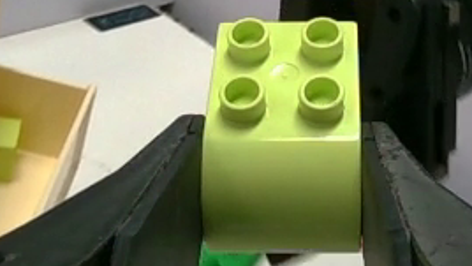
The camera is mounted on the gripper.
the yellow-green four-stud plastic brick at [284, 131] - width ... 1.2 inches
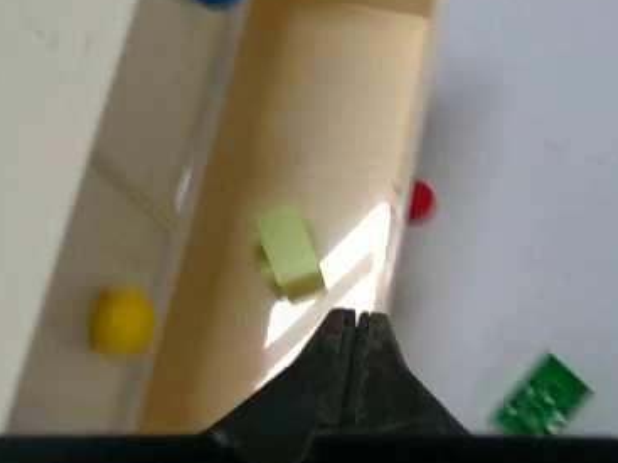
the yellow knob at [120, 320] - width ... 0.7 inches
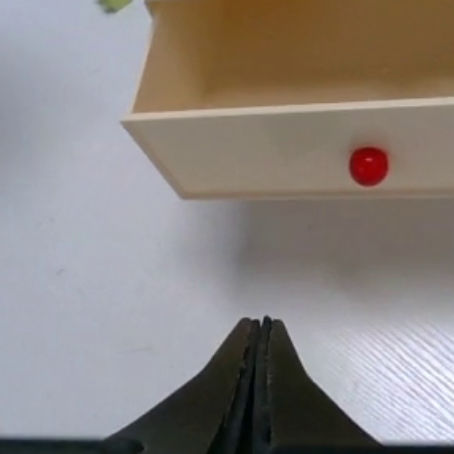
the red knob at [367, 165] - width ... 0.7 inches
